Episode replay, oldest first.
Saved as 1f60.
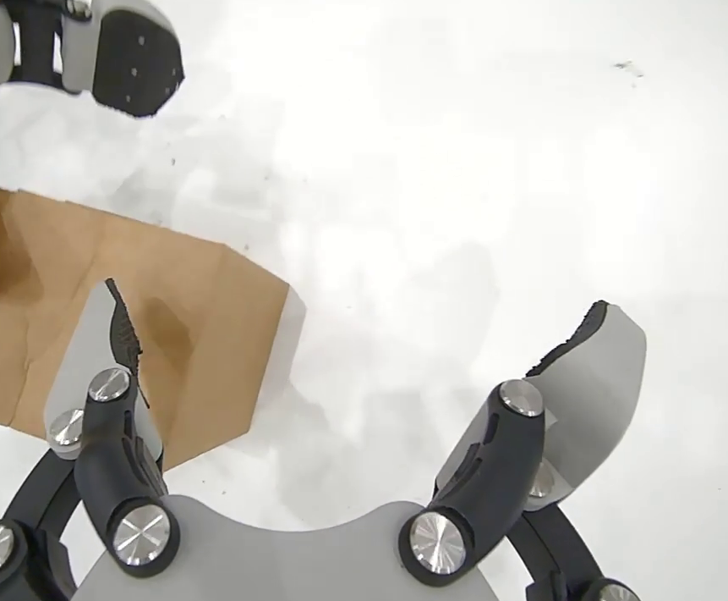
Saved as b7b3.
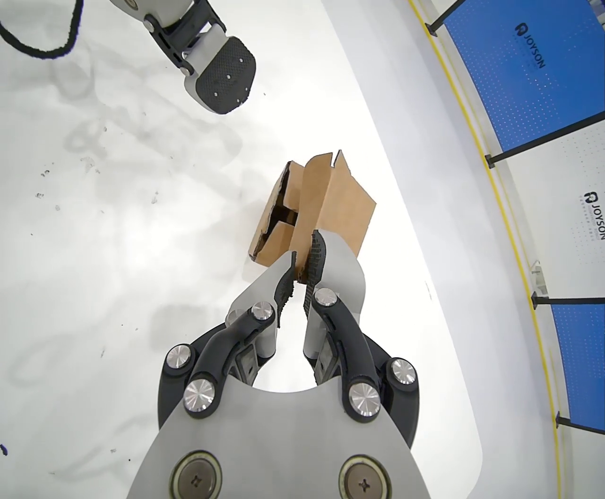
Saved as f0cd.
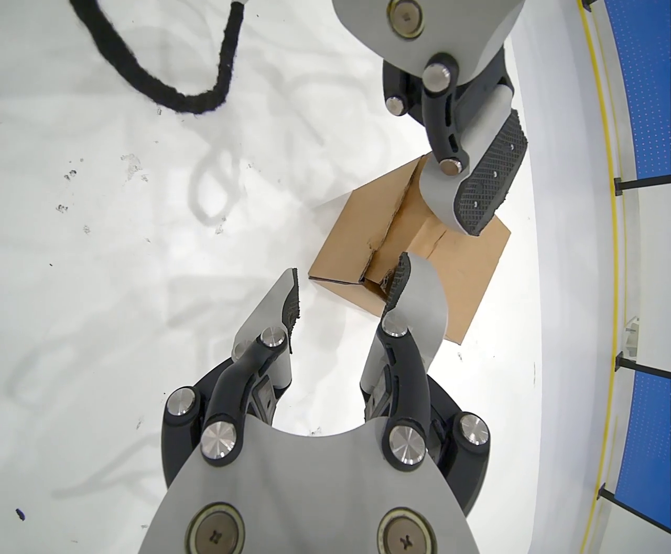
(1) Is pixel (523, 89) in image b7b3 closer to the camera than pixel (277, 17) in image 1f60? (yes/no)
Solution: No.
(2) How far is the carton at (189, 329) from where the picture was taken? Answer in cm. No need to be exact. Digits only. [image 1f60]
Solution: 13
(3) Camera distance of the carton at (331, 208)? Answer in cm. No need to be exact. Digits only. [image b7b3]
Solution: 13
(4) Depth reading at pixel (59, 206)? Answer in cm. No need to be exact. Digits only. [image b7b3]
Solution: 19
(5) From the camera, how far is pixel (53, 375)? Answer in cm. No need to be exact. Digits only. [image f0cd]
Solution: 14
